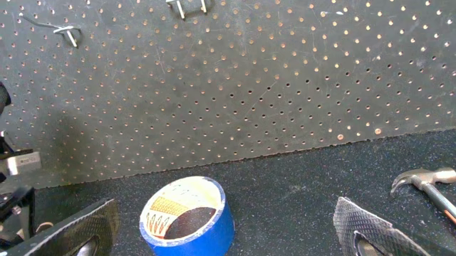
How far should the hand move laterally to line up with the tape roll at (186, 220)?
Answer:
Left: 2.1 inches
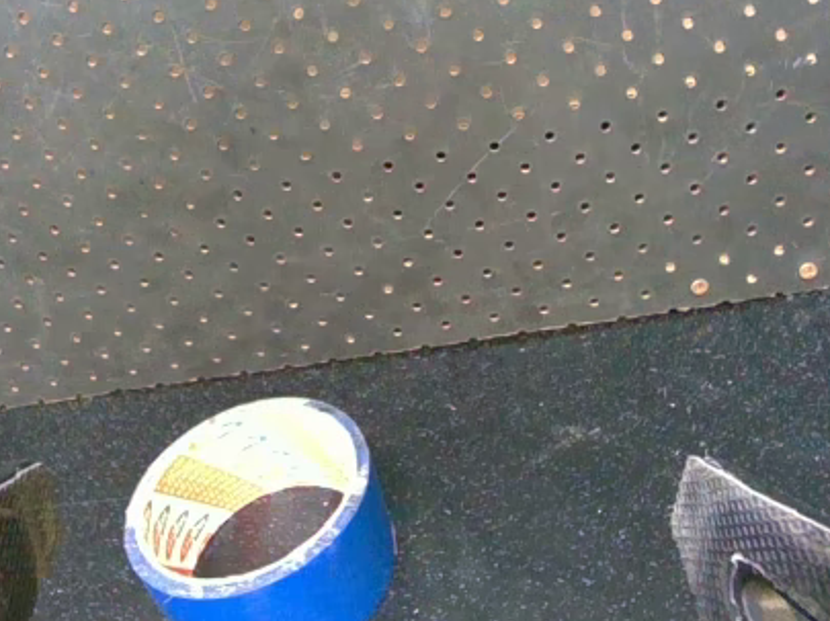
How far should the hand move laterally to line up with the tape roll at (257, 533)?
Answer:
Left: 1.9 inches
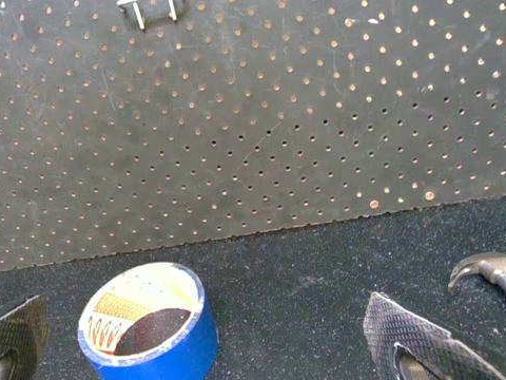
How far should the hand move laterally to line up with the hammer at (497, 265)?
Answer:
Right: 8.2 inches
